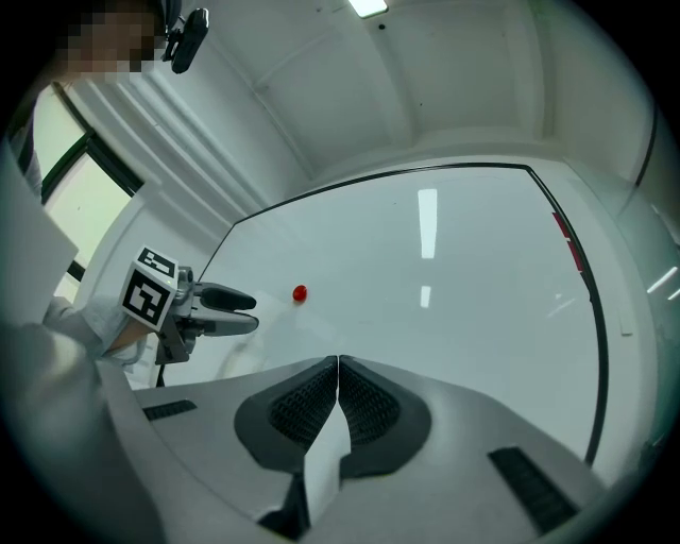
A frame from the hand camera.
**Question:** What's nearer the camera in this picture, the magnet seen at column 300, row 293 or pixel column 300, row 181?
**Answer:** The magnet seen at column 300, row 293

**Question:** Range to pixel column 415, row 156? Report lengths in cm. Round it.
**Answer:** 141 centimetres

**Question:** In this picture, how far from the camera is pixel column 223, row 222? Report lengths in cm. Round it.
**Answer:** 123 centimetres

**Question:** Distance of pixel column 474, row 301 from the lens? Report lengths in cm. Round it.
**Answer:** 16 centimetres

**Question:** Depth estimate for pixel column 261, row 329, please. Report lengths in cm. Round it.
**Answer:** 29 centimetres

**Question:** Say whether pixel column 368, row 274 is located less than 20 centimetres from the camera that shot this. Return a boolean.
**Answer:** False

